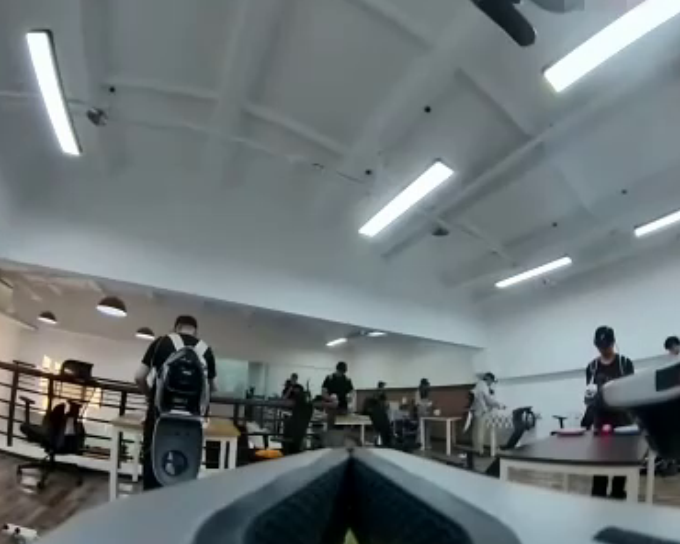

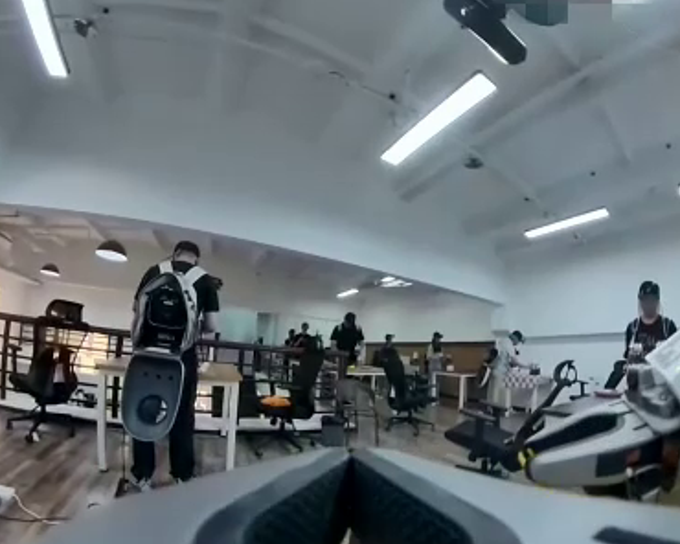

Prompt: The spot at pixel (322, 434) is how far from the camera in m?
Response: 2.46 metres

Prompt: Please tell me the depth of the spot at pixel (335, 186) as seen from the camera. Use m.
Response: 3.78 metres

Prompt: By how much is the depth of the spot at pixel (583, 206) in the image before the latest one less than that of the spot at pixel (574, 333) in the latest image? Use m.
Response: 0.72 metres

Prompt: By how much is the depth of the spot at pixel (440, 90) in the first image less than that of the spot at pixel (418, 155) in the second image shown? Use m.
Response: 1.19 metres

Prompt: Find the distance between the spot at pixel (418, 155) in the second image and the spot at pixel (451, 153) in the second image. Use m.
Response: 0.43 metres

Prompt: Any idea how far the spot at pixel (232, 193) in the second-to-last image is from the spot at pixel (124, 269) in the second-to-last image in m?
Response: 1.76 metres

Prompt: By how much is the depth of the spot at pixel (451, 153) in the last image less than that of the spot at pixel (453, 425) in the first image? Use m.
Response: 1.48 metres

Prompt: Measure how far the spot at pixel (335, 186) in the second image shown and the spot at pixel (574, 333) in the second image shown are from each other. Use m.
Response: 4.61 metres

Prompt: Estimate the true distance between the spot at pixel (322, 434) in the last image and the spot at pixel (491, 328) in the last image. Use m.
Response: 4.38 metres

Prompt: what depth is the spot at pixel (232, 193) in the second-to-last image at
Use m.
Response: 3.82 metres

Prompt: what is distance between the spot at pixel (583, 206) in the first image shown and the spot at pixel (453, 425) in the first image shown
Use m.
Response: 4.55 metres

